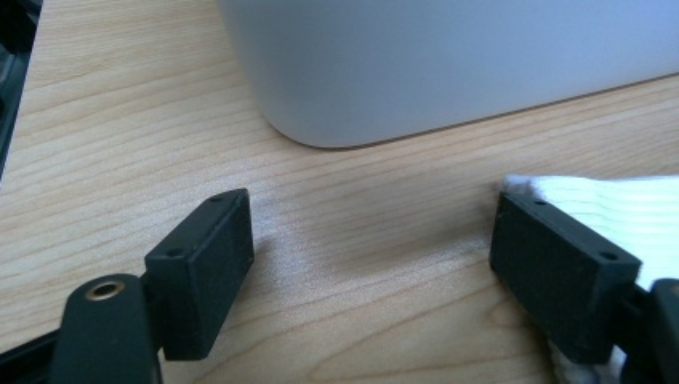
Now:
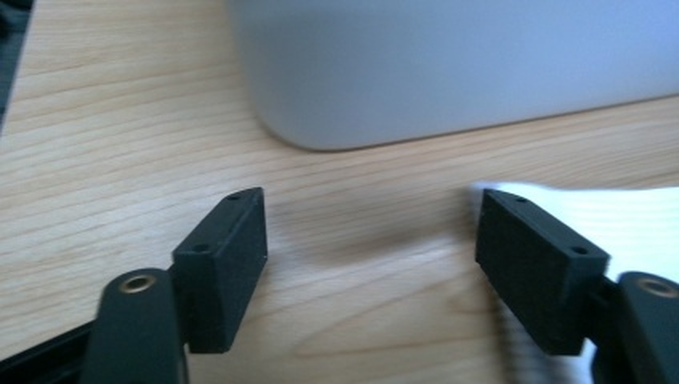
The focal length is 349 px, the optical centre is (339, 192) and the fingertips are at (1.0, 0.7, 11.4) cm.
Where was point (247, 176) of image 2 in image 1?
[255, 181]
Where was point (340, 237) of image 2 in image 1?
[356, 245]
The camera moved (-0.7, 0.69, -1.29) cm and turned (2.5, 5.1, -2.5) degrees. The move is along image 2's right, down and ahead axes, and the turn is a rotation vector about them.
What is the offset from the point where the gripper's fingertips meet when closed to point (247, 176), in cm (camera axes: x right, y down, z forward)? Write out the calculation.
Same point in image 1: (255, 181)
Lens distortion: small
With the camera's turn undone = (255, 181) rotated by (-2.5, -5.1, 2.5) degrees = (222, 192)
Disparity in x = 222 − 247 = -25 px
Pixels from centre = 222 − 339 = -117 px
Depth = (focal length × move right − pixels from centre × move ahead) / disparity = (349 × (-0.7) − (-117) × (-1.29)) / (-25) = (-244.3 − 150.93) / (-25) = -395.23 / (-25) = 15.8 cm
Right of the camera = (x − centre x) × depth / focal length = (247 − 339) × 15.8 / 349 = -4.2 cm
Down from the camera = (y − centre y) × depth / focal length = (176 − 192) × 15.8 / 349 = -0.7 cm
Offset = (right, down, depth) − fingertips = (-4.2, -0.7, 15.8) − (1.0, 0.7, 11.4) = (-5.2, -1.4, 4.4) cm
Would closing now pinch that exact spot? no
